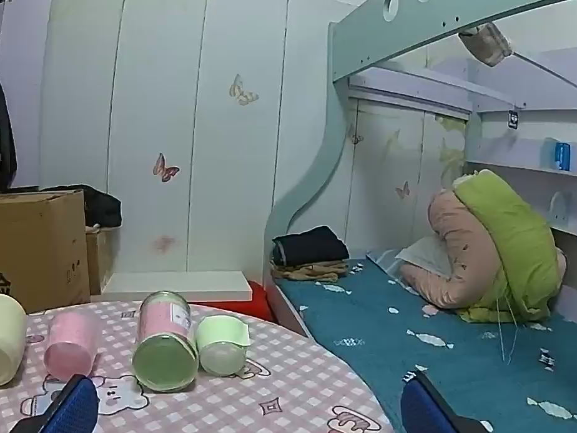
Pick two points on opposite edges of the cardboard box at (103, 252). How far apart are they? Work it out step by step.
Actual span: about 25.3 cm
Opposite edges: (103, 228), (103, 288)
Apparent span = 288 - 228 = 60 px
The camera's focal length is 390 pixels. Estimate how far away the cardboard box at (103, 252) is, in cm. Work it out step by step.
Distance from the camera = focal length * actual span / apparent span = 390 * 25.3 / 60 = 164.4 cm
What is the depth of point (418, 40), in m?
0.932
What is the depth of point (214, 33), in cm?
154.8
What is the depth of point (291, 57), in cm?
163.4
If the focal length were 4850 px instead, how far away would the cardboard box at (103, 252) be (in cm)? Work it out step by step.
Distance from the camera = focal length * actual span / apparent span = 4850 * 25.3 / 60 = 2045.1 cm
